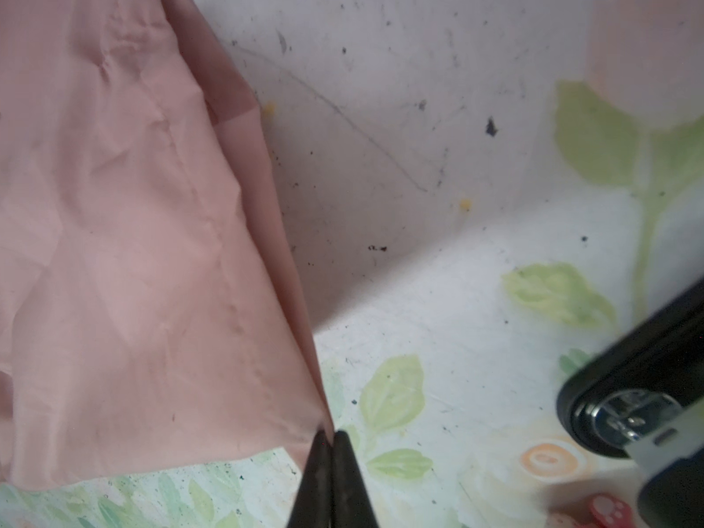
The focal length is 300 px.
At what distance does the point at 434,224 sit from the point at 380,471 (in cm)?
14.1

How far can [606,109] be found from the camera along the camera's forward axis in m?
0.106

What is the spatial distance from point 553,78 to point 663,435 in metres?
0.120

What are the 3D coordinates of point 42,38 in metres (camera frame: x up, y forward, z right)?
(0.094, 0.127, -0.138)

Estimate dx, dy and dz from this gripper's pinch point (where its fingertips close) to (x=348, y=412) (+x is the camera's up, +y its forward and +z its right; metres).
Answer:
(-0.025, 0.075, 0.005)

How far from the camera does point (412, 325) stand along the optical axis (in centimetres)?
14.3

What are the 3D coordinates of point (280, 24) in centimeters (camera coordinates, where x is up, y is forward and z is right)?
(8.7, 11.8, -2.8)

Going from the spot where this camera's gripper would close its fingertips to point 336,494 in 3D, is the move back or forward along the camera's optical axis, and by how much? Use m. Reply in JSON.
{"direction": "back", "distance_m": 0.026}

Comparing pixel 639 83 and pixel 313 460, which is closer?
pixel 313 460

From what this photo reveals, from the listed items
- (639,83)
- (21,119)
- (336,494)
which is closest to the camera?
(336,494)

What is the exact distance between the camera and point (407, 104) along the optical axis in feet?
0.384

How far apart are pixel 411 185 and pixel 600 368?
10.3 centimetres

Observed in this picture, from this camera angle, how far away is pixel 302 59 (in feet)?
0.393

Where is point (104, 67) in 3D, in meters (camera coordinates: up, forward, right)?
(0.078, 0.122, -0.105)

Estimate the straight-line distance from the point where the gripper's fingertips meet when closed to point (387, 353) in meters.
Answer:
0.065

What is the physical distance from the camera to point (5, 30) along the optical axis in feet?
0.426

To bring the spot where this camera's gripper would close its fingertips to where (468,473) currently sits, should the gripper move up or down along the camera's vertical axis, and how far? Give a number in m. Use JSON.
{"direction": "down", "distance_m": 0.051}

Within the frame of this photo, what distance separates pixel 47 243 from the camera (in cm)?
15.5

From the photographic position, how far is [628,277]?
11.8 cm

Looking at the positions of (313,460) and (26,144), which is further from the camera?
(26,144)

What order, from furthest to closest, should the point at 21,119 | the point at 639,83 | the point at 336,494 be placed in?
the point at 21,119 → the point at 639,83 → the point at 336,494

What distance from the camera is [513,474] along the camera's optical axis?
0.507ft

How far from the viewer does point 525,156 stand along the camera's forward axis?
114 mm

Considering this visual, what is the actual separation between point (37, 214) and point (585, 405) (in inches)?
11.14

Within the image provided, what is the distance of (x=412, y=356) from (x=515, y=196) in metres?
0.080

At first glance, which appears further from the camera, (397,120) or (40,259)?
(40,259)

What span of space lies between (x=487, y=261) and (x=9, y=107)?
0.241 m
